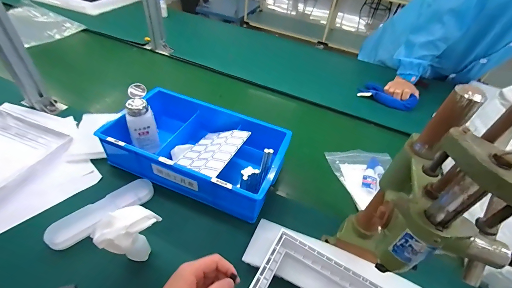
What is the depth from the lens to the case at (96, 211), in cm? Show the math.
Edges: (45, 243), (152, 184)
Actual span parallel to the image plane ≈ 22.4 cm
Span in pixels = sqrt((152 - 45)^2 + (243 - 184)^2) = 122 px
Focal length ≈ 250 px
Depth = focal length * actual span / span in pixels = 250 * 22.4 / 122 = 45.9 cm
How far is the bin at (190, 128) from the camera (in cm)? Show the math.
Edges: (93, 133), (264, 203)
Actual span parallel to the image plane ≈ 40.3 cm
Span in pixels = sqrt((264 - 93)^2 + (203 - 133)^2) = 185 px
Depth = focal length * actual span / span in pixels = 250 * 40.3 / 185 = 54.5 cm
